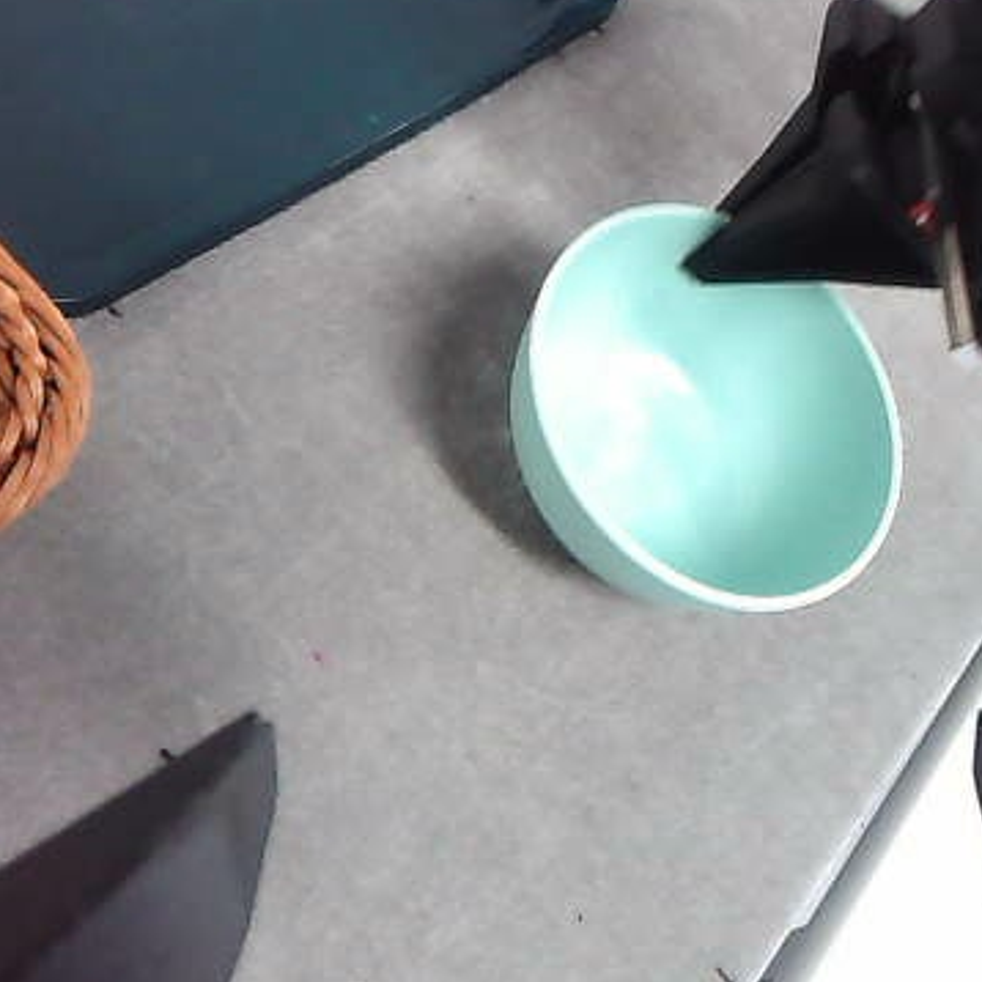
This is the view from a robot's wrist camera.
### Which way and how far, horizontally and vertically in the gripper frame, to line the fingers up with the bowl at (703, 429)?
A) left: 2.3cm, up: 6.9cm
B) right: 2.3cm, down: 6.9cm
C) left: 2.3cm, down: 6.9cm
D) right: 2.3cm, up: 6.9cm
B

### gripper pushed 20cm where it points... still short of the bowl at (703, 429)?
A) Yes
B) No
A

